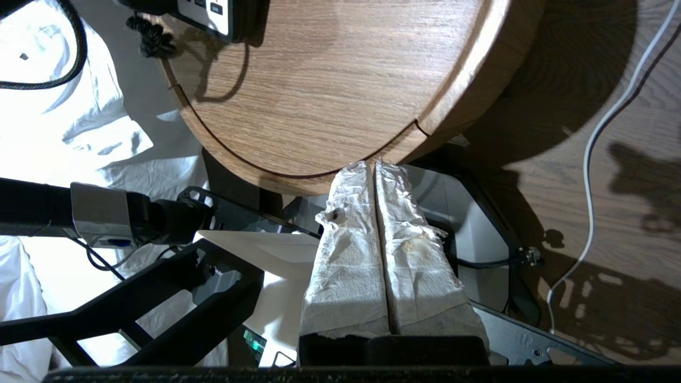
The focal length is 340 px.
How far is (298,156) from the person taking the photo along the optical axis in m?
0.304

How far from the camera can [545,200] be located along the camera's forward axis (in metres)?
0.733

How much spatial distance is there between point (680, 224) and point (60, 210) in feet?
3.289

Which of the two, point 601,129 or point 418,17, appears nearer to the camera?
point 418,17

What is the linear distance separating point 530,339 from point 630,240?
467 millimetres

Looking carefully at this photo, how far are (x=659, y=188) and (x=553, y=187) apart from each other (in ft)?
0.550

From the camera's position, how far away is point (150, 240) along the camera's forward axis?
23.75 inches

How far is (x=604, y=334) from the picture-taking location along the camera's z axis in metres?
0.742

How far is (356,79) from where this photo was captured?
0.816 feet

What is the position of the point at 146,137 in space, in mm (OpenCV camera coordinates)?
(-385, -112, 669)

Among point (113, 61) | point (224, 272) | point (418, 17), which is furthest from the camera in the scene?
point (113, 61)

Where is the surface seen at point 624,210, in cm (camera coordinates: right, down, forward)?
(55.2, 3.2, 65.7)

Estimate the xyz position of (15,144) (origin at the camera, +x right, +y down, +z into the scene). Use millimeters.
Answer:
(-578, -88, 599)

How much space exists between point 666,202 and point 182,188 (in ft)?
3.266

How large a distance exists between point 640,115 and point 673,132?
5.7 centimetres

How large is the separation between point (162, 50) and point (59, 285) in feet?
3.430

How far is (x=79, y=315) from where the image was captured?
0.837 feet

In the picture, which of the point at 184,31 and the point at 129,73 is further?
the point at 129,73

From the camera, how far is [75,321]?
253 mm

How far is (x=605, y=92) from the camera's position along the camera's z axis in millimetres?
623

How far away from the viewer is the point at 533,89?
27.11 inches

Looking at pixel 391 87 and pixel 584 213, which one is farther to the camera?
pixel 584 213

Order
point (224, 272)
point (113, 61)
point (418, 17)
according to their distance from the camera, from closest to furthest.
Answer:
point (418, 17), point (224, 272), point (113, 61)
